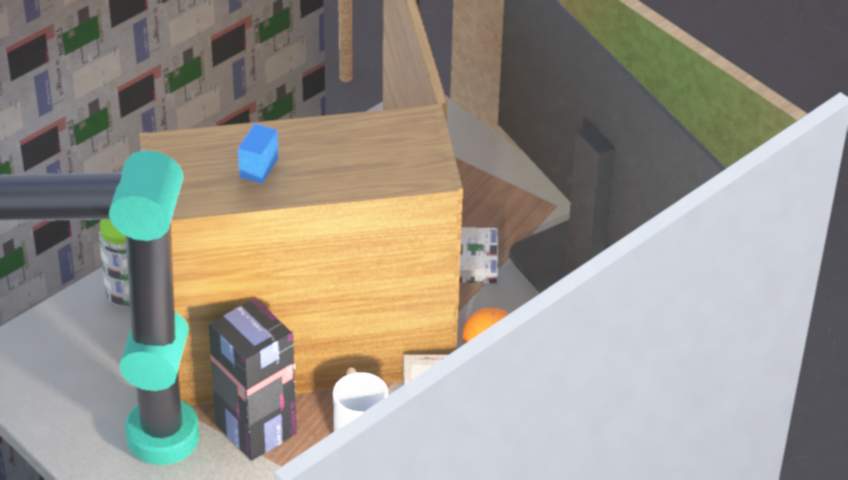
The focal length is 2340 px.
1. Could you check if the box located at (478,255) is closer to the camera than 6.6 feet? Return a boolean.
False
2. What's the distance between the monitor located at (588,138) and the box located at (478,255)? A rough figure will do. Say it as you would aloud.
One foot.
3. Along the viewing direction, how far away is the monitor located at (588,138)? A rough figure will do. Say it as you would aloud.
Ten feet.
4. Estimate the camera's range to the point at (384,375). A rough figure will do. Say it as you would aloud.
Eleven feet.
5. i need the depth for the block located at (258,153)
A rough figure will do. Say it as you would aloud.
Ten feet.
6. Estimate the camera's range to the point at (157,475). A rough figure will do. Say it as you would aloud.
Ten feet.
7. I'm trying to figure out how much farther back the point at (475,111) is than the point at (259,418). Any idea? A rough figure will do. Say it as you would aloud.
Two feet.
